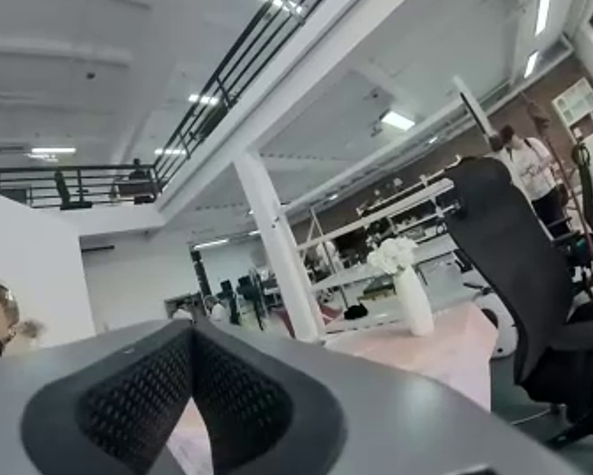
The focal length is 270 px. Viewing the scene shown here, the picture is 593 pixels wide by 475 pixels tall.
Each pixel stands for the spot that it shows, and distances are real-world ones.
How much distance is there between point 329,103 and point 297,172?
2.022 meters

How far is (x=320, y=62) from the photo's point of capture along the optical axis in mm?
2105

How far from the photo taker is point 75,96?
4.253 metres

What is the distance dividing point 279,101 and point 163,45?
345.5 cm

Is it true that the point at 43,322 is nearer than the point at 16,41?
Yes

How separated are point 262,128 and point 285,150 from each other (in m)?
1.458

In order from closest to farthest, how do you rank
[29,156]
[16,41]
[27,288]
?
[27,288]
[16,41]
[29,156]

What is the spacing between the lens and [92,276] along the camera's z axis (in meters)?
4.195

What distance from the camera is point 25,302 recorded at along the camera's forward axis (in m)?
1.599

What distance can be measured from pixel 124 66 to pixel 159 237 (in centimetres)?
416.6

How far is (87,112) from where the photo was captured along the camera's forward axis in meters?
4.908

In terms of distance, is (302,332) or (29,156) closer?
(302,332)

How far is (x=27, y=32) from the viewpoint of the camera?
7.481ft

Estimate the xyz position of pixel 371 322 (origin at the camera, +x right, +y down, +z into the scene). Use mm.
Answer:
(681, 747, 2498)

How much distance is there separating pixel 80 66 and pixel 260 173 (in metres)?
5.028

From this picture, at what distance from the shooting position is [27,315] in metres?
1.588

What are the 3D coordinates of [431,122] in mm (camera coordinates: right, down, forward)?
(1015, -768, 1868)

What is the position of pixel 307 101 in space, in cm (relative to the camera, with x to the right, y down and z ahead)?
(17.2, -129.0, 245.1)

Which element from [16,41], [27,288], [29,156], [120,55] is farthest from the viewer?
[29,156]

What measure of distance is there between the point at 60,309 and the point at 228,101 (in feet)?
10.402

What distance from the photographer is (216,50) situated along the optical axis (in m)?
5.379

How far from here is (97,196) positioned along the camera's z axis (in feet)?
13.670

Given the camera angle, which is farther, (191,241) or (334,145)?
(191,241)
